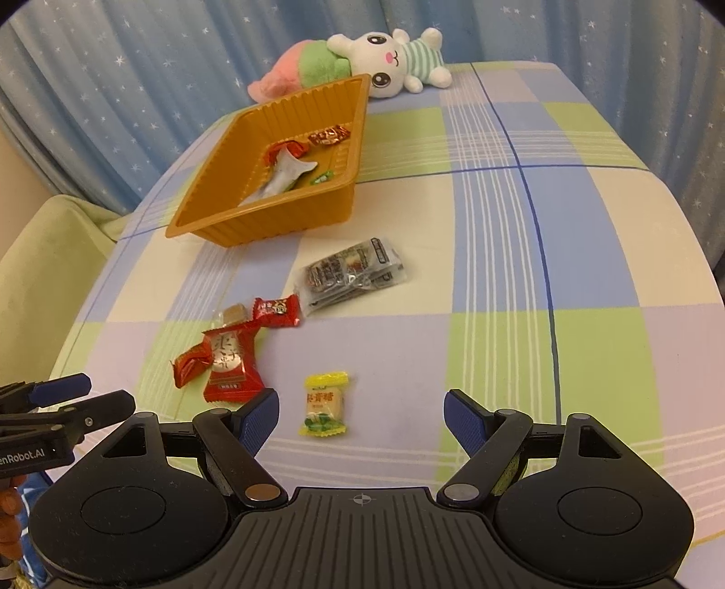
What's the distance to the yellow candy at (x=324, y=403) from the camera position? ~8.4 inches.
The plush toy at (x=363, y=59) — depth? ~16.5 inches.
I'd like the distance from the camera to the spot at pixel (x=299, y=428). ~8.6 inches.
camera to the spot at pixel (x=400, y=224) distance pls ~11.8 inches.
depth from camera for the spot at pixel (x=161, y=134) ~31.7 inches.
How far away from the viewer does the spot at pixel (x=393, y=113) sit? ~17.1 inches.
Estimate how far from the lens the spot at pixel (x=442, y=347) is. ~8.8 inches.
